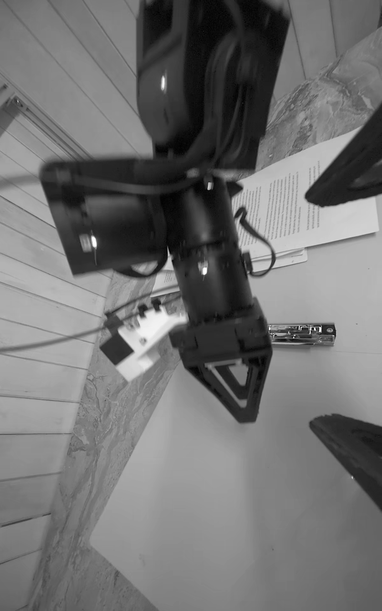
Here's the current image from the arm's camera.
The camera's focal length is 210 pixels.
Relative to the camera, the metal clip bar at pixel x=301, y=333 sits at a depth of 27 cm.
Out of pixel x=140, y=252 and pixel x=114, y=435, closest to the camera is pixel x=140, y=252.
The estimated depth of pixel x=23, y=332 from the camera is 47 cm.
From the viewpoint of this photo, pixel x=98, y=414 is 42 cm away.
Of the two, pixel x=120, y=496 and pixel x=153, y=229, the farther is pixel x=120, y=496.
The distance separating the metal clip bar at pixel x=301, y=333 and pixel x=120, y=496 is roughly 35 cm.
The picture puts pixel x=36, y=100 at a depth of 58 cm.
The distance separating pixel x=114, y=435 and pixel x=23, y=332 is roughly 29 cm.
